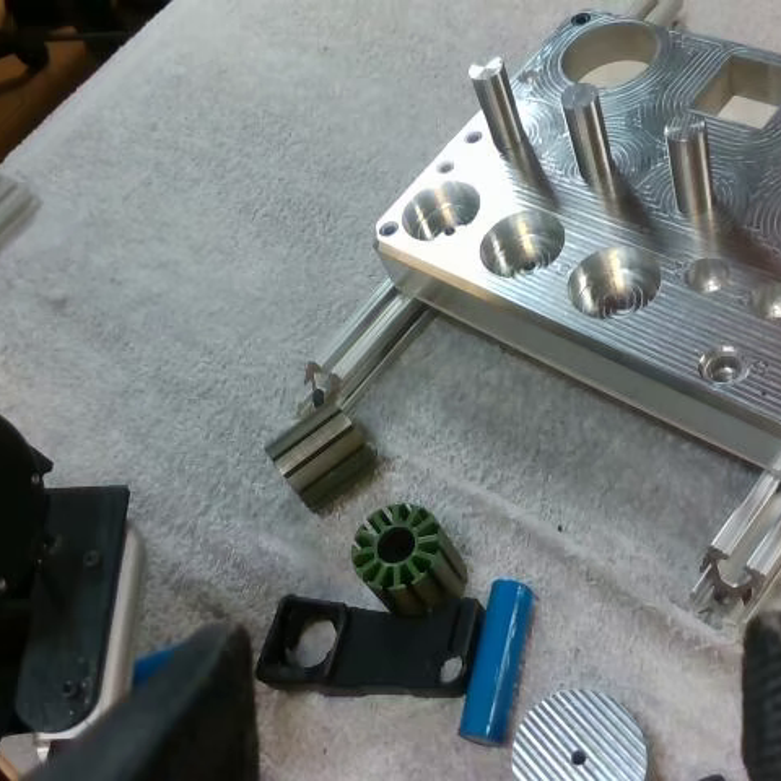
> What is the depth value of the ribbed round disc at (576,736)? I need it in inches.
around 14 in
